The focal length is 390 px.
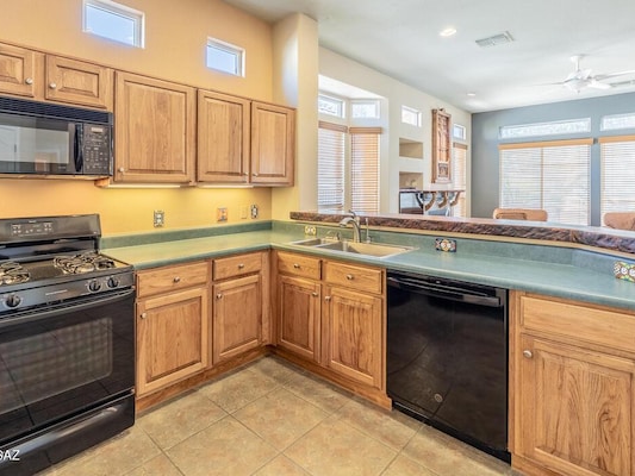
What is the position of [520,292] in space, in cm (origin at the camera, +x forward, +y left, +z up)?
(189, -97, -26)

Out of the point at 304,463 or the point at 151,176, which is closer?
the point at 304,463

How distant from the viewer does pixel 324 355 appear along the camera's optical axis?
110 inches

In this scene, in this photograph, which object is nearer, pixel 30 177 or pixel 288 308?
pixel 30 177

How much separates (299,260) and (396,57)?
138 inches

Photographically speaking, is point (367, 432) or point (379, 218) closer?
point (367, 432)

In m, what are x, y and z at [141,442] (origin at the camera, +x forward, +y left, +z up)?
(2.13, 0.99, -1.15)

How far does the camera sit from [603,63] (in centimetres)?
546

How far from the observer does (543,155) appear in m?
7.92

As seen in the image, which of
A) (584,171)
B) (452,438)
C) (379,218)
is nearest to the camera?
(452,438)

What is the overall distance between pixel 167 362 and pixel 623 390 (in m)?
2.39

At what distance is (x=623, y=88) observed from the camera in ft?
22.1

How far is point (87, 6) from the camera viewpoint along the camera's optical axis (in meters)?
2.60

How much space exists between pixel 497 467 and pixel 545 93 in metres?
7.07

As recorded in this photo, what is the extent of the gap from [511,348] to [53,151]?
2.68 meters

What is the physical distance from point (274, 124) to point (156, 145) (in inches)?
47.1

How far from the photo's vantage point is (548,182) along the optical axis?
792 cm

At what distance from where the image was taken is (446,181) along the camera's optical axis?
746 cm

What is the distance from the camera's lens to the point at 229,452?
206cm

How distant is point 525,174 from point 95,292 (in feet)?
27.6

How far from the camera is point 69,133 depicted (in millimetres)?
2201

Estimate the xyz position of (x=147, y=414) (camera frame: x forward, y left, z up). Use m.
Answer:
(2.39, 1.07, -1.11)

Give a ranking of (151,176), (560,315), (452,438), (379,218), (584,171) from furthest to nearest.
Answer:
(584,171) → (379,218) → (151,176) → (452,438) → (560,315)
